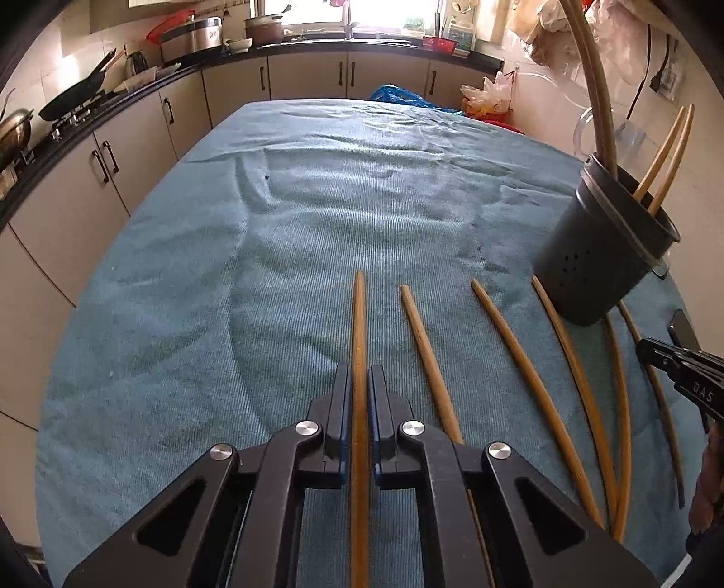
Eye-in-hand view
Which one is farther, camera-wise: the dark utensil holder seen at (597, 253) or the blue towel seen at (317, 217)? The blue towel.
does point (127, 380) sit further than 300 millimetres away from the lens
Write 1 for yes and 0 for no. 0
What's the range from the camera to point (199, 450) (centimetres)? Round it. Approx. 10 centimetres.
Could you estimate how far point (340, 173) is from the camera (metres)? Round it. Approx. 0.23 metres.
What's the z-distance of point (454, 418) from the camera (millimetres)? Approx. 115 millimetres.
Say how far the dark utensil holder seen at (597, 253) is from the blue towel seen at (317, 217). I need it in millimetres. Approx. 189 millimetres.
